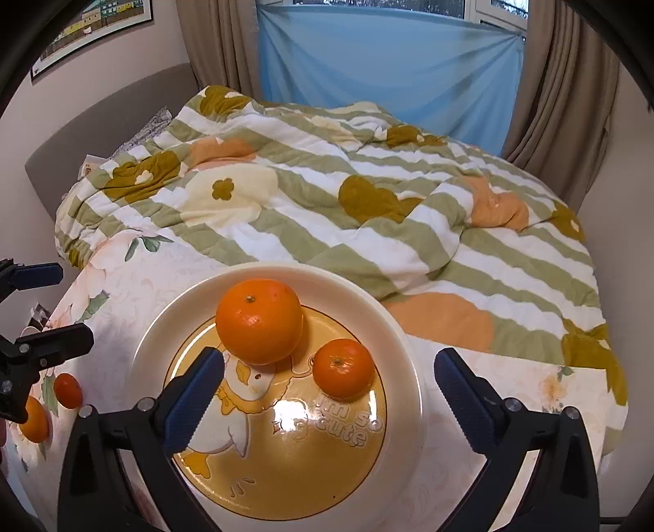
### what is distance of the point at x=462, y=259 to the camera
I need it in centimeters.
Roughly 47.4 cm.

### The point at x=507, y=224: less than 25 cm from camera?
Nope.

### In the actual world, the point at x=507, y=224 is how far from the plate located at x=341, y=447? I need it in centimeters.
Roughly 66.2 cm.

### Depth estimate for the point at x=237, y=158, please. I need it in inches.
Roughly 26.5 in.

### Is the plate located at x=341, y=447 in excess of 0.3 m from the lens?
Nope.

